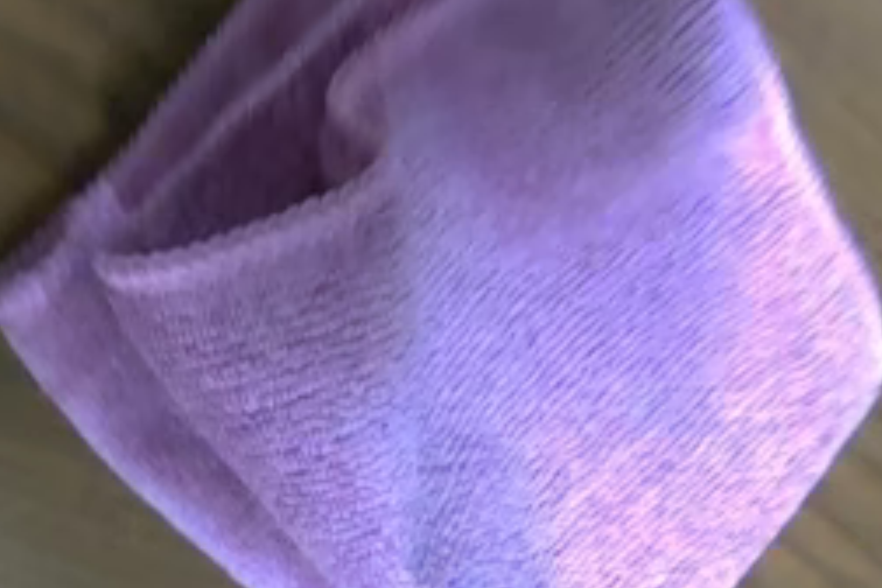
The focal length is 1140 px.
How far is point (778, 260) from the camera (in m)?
0.204
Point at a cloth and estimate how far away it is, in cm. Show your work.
Location: (446, 320)
Opposite edges: (237, 577), (747, 14)
Size in the image = √((747 - 237)² + (577 - 14)²) = 760 px
True size ≈ 12.4 cm
Distance from the camera = focal length × true size / size in the image = 1140 × 12.4 / 760 = 18.6 cm
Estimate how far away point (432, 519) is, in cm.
18.6
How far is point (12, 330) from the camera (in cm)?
17.8
